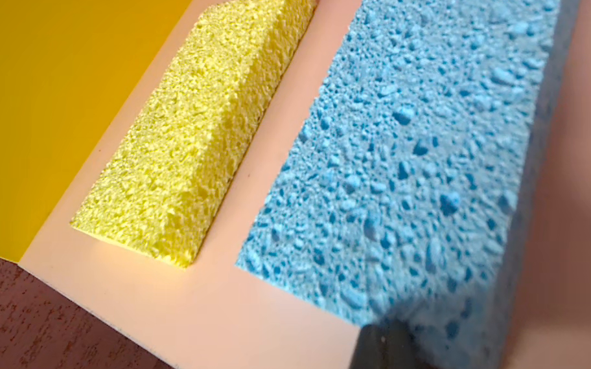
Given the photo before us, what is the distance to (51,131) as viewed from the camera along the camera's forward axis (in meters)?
0.271

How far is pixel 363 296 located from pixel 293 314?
0.112ft

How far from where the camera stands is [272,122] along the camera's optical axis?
0.181 meters

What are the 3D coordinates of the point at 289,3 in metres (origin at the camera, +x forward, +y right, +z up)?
(0.190, -0.002, 0.076)

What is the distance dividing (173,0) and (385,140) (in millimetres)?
241

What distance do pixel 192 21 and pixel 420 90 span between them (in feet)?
0.720

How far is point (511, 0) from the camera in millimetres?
107

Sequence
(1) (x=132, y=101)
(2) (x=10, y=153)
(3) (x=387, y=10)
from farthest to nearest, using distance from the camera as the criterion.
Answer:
(1) (x=132, y=101)
(2) (x=10, y=153)
(3) (x=387, y=10)

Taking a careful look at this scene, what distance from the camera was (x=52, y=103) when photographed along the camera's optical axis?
27.0cm

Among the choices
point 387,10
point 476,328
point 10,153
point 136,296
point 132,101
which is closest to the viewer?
point 476,328

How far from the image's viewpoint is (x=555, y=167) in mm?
97

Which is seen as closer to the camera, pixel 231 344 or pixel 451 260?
pixel 451 260

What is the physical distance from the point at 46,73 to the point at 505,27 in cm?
25.0

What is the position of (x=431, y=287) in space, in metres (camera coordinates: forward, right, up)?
(0.093, 0.029, -0.020)

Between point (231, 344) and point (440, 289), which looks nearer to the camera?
point (440, 289)

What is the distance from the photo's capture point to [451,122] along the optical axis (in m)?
0.105

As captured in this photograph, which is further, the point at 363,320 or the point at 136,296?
the point at 136,296

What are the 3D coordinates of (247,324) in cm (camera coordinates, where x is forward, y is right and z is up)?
(14.2, -1.2, -3.7)

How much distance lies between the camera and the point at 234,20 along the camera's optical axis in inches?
8.35

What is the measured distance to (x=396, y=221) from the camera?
4.13 inches

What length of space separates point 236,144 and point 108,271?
7.6 centimetres

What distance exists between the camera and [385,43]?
0.134 metres
